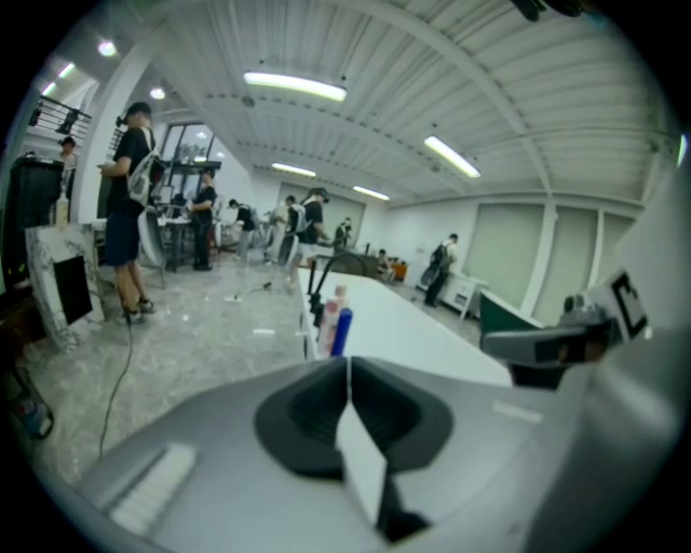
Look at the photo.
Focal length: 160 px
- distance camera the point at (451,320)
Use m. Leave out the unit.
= 2.59
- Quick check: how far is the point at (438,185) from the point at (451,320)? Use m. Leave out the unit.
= 3.32
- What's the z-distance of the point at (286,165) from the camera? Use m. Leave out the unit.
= 3.78
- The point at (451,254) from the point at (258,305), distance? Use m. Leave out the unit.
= 3.55
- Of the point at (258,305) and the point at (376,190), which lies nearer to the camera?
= point at (258,305)
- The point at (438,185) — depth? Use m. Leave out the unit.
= 3.53
